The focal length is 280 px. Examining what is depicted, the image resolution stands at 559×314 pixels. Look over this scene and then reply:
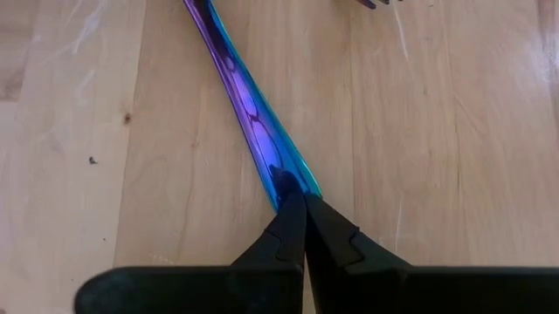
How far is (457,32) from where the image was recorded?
10.9 cm

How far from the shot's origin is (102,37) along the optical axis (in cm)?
9.9

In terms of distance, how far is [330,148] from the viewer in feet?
0.326

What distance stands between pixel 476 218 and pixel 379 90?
5.7 centimetres

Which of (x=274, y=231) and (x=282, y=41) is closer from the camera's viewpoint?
(x=274, y=231)

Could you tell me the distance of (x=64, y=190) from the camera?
0.097m

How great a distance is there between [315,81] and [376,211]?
0.166ft

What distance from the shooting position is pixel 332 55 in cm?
10.2

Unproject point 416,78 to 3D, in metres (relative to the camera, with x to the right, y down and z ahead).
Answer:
(0.050, -0.030, 0.105)

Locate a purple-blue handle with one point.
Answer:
[249,113]

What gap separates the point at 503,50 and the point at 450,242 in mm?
77

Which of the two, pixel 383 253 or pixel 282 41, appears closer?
pixel 383 253

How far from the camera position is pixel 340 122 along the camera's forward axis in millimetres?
100

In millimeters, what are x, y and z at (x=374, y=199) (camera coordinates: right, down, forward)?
(32, 14, 98)

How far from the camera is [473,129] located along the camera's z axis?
4.04 inches

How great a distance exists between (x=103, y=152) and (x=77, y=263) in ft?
0.125

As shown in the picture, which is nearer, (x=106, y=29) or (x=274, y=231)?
(x=274, y=231)

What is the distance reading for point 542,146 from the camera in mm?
103
